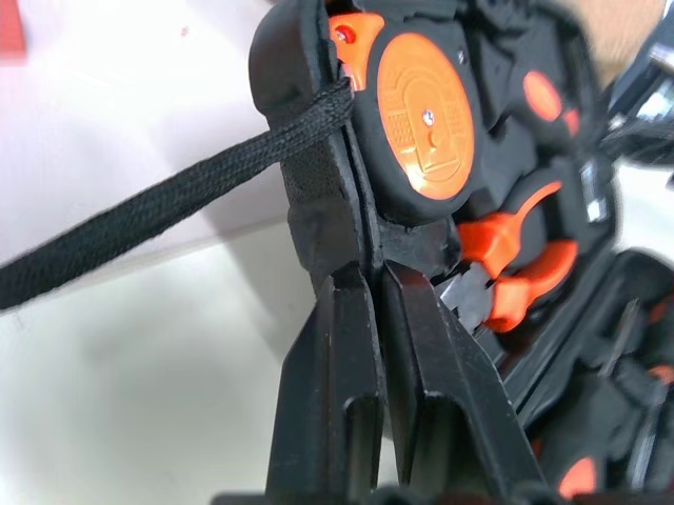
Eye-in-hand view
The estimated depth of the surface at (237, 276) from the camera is 19.4 centimeters.
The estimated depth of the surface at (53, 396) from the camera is 13.8 centimeters.
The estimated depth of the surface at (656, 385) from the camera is 16.6 centimeters.
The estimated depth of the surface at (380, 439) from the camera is 6.3 centimeters.
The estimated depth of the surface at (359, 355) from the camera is 6.4 centimeters.
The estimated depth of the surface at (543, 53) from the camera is 18.7 centimeters.
